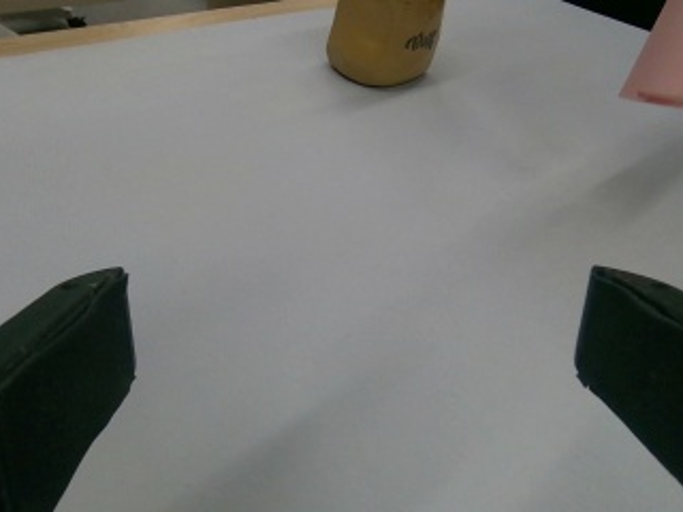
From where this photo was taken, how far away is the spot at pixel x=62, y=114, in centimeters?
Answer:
Around 26.6 cm.
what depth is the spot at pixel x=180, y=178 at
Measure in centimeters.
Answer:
Around 23.8 cm.
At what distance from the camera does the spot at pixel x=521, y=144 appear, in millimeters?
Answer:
Around 313 mm.
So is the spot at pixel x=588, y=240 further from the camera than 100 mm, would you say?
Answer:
Yes.
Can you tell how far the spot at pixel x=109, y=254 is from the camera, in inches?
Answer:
Around 7.6 in.
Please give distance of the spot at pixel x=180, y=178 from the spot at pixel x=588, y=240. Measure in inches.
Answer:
Around 8.4 in.
